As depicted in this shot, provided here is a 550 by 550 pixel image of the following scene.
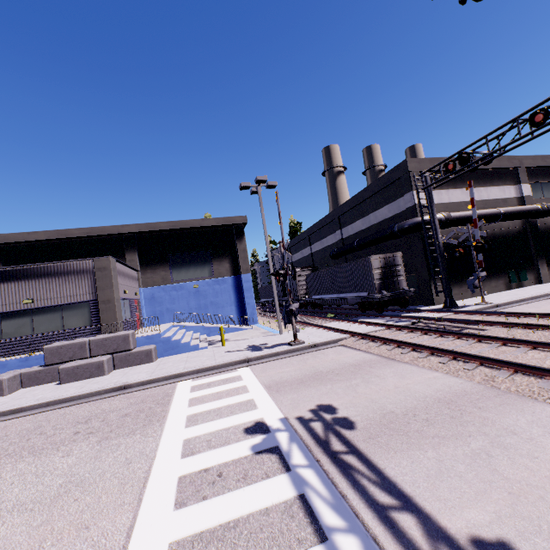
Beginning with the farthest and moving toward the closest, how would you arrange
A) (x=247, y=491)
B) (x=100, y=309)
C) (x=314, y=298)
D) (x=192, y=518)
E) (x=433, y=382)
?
(x=314, y=298)
(x=100, y=309)
(x=433, y=382)
(x=247, y=491)
(x=192, y=518)

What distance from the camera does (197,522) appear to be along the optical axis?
3805mm

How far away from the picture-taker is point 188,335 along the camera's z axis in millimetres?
19469

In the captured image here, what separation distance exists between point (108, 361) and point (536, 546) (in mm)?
15518

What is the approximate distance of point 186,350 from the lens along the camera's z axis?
637 inches

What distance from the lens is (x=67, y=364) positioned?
42.7ft

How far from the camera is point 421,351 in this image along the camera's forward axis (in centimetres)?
953

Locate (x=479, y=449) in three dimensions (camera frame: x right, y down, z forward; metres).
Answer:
(3.27, 2.79, 4.39)

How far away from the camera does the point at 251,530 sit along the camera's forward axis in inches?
139

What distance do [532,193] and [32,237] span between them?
42.3m

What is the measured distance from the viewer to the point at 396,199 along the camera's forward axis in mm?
22078

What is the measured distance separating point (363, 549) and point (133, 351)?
14.3 m

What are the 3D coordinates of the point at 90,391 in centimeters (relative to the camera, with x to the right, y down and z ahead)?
(-714, 451, 1065)

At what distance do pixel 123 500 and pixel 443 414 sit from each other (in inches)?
239

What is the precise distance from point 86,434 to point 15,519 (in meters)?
3.06

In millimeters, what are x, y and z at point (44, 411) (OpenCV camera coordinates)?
(-8286, 4891, 9875)

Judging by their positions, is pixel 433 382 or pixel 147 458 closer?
pixel 147 458

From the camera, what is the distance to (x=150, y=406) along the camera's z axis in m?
8.80

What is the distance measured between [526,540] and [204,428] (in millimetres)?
5799

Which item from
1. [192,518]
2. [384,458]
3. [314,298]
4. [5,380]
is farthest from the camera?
[314,298]

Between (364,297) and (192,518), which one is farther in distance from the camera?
(364,297)

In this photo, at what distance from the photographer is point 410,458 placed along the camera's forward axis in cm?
444
